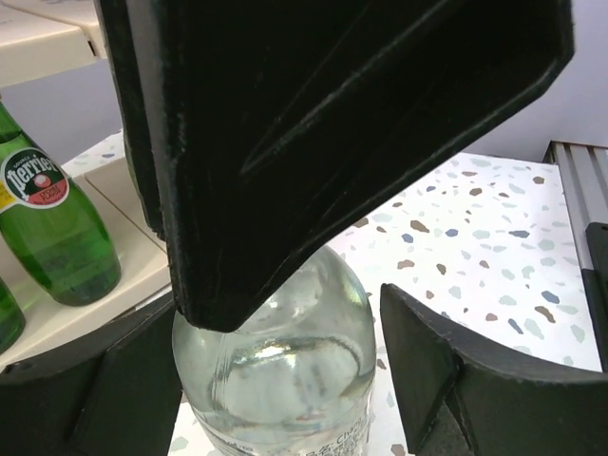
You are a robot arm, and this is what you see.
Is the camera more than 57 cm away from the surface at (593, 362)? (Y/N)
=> N
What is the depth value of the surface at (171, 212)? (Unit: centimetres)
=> about 6.0 cm
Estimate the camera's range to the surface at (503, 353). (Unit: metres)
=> about 0.080 m
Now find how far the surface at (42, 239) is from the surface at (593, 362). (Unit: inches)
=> about 17.4 in
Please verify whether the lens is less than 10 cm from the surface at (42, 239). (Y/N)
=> N
